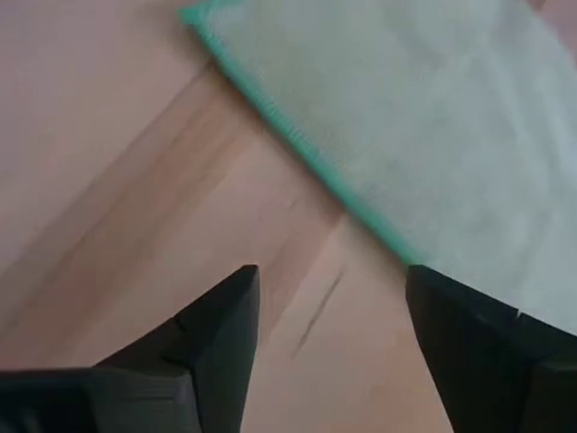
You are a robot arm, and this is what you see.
What's the depth to point (137, 25) in millimetres? Just the number.
Answer:
140
What's the depth to point (136, 344) in millimetres? Just the number.
Answer:
63
What's the depth to point (315, 322) in millimetres? Just the number.
Answer:
136
What's the depth to point (547, 200) in millimetres? Just the number.
Answer:
207
What's the depth to point (34, 326) in millimetres? Just the number.
Answer:
104
What's the depth to point (551, 279) in millimetres? Just the number.
Answer:
189
